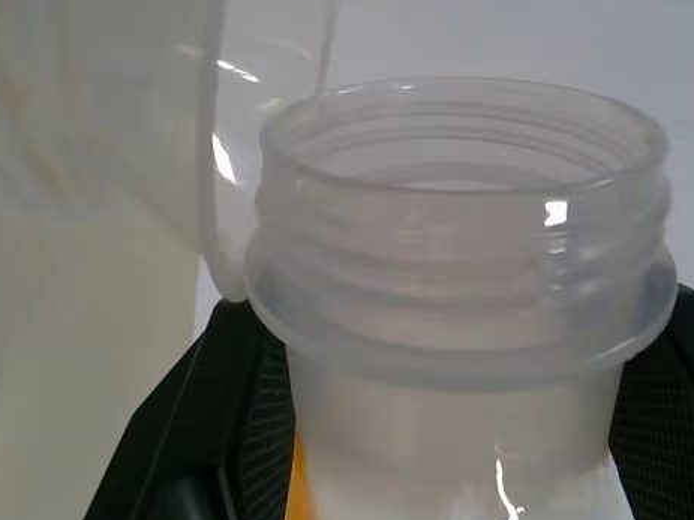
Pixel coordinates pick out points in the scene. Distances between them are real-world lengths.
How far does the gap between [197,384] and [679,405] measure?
55 mm

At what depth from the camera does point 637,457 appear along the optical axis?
75 mm

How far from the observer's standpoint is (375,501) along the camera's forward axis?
0.282 ft

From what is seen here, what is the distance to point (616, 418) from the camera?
0.078 meters

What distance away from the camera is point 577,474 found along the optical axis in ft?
0.275

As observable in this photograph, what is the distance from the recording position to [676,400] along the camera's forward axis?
0.067 meters

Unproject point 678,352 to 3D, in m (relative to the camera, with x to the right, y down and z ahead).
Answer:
(0.038, 0.011, 0.066)

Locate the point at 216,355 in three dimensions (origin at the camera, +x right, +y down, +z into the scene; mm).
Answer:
(-15, 11, 69)

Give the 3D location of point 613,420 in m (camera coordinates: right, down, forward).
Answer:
(0.036, 0.022, 0.079)

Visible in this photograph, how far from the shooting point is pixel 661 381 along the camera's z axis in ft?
0.227

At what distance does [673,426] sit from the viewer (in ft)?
0.221

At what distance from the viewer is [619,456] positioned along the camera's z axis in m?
0.079

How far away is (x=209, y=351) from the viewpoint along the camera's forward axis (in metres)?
0.070
